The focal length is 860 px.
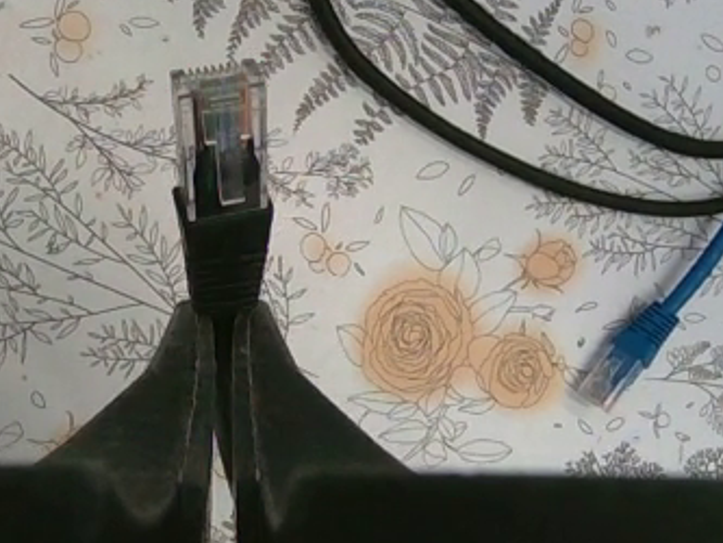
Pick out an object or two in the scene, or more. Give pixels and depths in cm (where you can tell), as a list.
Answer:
- loose plug [619, 365]: 31.7 cm
- clear plug [218, 142]

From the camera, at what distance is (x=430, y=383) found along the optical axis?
30.5cm

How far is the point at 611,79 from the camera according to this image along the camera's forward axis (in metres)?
0.318

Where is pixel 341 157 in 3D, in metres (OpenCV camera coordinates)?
(-0.007, -0.038, 0.286)

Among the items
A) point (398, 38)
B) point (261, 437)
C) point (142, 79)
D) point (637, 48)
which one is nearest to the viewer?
point (261, 437)

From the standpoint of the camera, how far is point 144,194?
0.265 meters

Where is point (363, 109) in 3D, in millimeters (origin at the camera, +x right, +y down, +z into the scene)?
(0, -55, 287)

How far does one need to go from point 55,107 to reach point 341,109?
0.094 meters

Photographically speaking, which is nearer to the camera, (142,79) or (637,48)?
(142,79)

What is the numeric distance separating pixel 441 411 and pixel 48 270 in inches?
5.61

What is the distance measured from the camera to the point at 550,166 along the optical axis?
0.313m

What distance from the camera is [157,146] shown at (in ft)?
0.870

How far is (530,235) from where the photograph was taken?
31.3 centimetres

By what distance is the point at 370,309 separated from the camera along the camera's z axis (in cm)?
29.5

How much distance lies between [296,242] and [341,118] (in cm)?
4.4

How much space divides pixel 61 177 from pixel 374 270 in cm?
10.8

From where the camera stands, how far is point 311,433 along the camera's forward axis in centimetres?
9.0

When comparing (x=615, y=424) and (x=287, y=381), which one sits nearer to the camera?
(x=287, y=381)
